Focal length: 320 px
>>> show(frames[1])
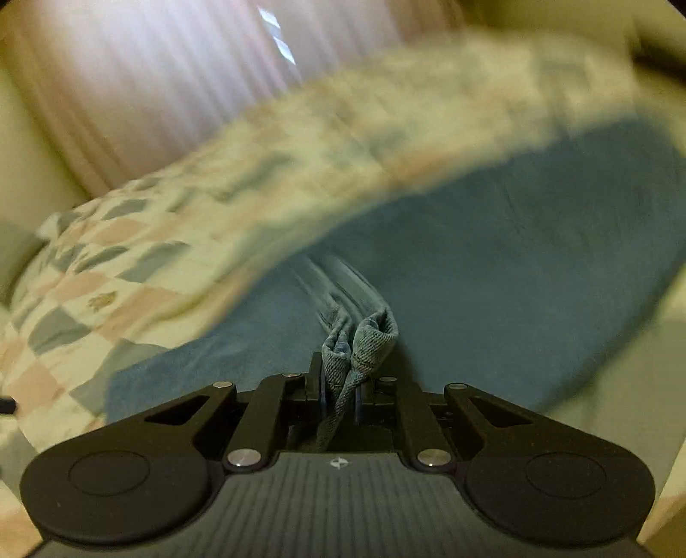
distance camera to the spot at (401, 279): 230 millimetres
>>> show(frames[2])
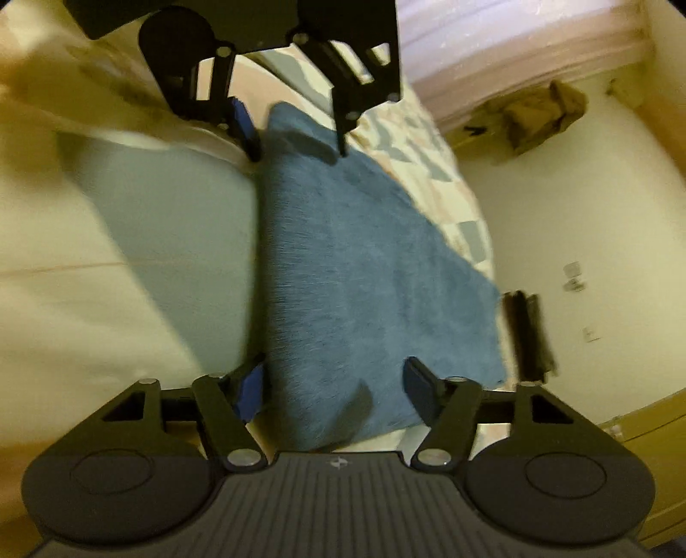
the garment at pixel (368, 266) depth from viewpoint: 221 millimetres
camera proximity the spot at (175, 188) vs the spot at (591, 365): the spot at (175, 188)
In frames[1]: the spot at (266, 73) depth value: 1471 millimetres
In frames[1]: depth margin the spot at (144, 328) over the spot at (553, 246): 192 millimetres
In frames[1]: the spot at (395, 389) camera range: 94 millimetres
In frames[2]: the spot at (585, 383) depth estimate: 1361 millimetres
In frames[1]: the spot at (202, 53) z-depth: 1282 millimetres
